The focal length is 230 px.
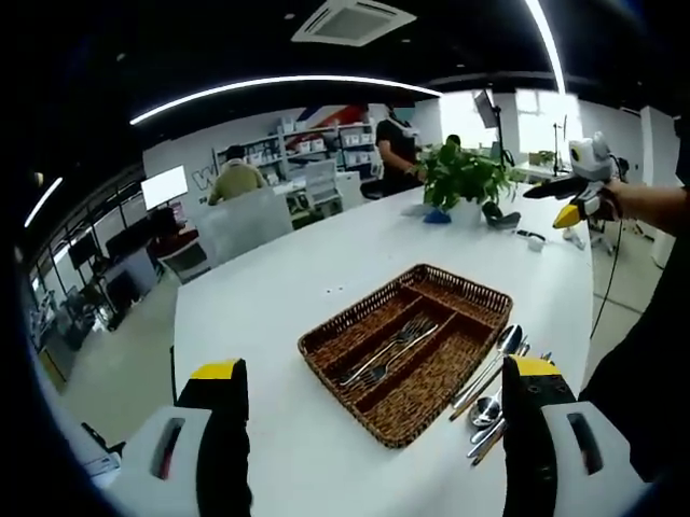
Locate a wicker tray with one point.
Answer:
(405, 350)

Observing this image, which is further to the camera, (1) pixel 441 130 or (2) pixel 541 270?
(1) pixel 441 130

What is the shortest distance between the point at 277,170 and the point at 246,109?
153.6 centimetres

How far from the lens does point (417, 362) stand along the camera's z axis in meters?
0.342

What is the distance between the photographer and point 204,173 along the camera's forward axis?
3276mm

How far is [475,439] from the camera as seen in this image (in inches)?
8.53

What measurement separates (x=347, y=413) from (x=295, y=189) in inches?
110.16

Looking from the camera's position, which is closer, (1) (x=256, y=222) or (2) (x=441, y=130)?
(1) (x=256, y=222)

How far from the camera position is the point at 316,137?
13.989 feet

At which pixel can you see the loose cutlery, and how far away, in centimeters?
[486,413], 22.4 centimeters

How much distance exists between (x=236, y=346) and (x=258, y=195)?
0.815 m

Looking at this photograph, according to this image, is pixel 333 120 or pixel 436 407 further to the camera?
pixel 333 120

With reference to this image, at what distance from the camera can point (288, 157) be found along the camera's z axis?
4080 mm

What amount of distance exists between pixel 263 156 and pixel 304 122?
1.174 meters

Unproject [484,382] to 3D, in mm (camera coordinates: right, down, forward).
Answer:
(192, 191, 295)

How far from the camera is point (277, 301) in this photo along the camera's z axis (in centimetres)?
58.0

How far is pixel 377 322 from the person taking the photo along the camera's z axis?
0.455 metres

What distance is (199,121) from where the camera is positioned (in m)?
2.806

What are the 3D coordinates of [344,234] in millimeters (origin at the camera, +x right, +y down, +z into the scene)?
(-86, -124, 929)
